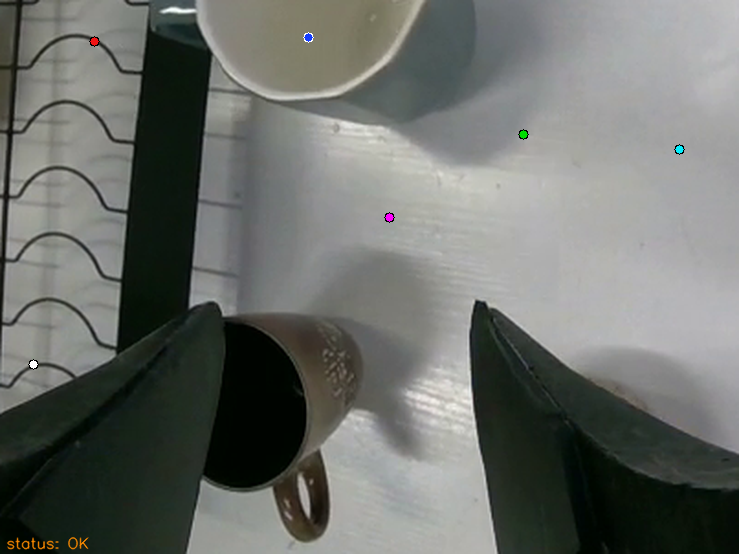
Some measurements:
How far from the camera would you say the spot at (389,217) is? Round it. 34 cm.
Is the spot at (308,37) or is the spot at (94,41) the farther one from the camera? The spot at (94,41), by depth.
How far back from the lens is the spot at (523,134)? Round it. Roughly 32 cm from the viewpoint.
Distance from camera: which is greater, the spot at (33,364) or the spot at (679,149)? It would be the spot at (33,364).
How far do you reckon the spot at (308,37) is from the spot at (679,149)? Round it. About 16 cm apart.
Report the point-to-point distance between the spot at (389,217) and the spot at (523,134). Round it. About 7 cm apart.
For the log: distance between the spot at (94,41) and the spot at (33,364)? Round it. Somewhere around 18 cm.
